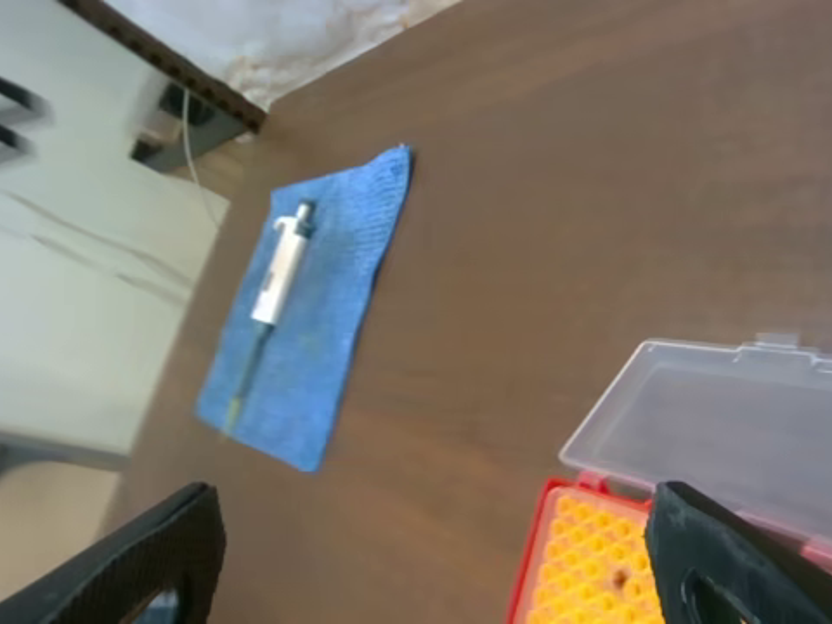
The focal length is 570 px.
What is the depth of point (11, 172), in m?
1.372
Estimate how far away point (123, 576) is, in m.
0.070
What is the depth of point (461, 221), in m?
0.448
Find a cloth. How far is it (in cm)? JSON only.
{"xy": [288, 415], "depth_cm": 53.3}
